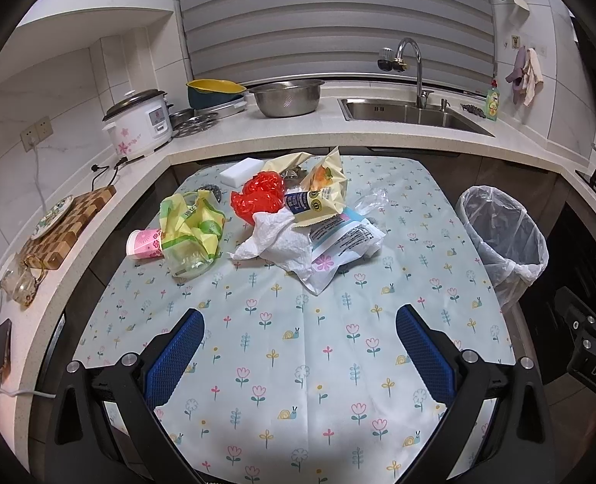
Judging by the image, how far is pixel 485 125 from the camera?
668 mm

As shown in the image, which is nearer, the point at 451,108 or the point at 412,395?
the point at 412,395

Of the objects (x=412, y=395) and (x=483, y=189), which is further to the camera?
(x=483, y=189)

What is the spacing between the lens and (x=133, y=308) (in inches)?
12.38

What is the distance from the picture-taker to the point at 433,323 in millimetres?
246

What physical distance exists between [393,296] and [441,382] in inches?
9.26

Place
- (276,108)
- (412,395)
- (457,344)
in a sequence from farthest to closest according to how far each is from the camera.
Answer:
(276,108)
(457,344)
(412,395)

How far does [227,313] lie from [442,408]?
29.3cm

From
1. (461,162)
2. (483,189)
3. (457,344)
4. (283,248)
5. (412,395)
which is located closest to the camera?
(412,395)

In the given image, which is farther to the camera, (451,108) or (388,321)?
(451,108)

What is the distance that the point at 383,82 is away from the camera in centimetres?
90.8

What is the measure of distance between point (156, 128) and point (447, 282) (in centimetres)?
90.2

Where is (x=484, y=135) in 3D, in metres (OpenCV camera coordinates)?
(0.646, -0.364, 0.563)

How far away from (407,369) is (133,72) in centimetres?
155.1

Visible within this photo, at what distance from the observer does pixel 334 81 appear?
3.090 feet

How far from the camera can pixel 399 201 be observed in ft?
1.402

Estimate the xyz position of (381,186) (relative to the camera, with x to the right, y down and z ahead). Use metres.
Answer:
(0.179, -0.118, 0.472)

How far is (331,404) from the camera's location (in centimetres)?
20.0

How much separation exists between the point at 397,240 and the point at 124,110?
852 mm

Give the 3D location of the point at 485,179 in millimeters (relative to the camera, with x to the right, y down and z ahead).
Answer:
(634, -211, 594)

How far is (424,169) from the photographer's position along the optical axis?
1.723ft

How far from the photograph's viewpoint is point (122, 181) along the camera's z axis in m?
0.544

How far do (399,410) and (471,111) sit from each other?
1.281 meters
